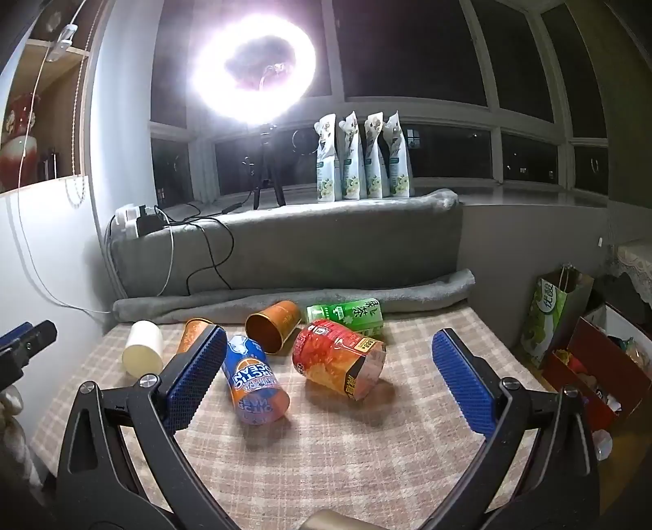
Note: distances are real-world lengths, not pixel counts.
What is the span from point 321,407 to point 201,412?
16.2cm

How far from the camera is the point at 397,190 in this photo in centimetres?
61.3

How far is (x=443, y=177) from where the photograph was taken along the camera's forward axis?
118.6cm

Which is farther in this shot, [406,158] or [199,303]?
[406,158]

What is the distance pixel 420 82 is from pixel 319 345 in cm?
134.0

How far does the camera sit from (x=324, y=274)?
48.8 centimetres

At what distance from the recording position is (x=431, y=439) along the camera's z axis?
0.657 ft

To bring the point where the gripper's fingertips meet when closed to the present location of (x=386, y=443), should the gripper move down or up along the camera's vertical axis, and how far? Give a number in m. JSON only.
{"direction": "down", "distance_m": 0.160}

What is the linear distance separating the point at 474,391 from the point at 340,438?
0.723 feet

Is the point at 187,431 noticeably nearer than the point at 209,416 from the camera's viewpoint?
Yes

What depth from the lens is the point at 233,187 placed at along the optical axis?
3.971 feet

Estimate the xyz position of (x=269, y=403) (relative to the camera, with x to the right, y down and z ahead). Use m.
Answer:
(-0.066, 0.162, 0.242)

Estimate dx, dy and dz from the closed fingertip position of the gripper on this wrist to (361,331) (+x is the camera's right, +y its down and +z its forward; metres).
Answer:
(0.050, 0.076, 0.244)

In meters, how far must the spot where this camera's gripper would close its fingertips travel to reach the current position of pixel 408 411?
0.207

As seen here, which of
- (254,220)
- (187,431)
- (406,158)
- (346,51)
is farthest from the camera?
(346,51)

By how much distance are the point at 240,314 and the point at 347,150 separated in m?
0.457

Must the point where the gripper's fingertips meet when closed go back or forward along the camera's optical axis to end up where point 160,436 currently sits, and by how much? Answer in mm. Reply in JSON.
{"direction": "back", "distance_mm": 88}

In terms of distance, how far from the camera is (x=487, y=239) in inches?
18.31

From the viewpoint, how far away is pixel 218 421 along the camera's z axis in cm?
24.5

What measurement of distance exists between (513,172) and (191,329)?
164.7 cm

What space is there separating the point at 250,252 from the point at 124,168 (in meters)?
0.550

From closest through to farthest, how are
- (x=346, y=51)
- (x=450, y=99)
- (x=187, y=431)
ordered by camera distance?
(x=187, y=431), (x=346, y=51), (x=450, y=99)

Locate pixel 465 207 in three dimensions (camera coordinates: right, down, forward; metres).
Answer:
(0.278, -0.102, 0.445)

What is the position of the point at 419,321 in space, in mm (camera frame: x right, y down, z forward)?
(162, 112, 415)

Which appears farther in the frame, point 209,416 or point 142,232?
point 142,232

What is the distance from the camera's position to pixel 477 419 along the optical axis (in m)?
0.061

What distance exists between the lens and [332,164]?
0.581 meters
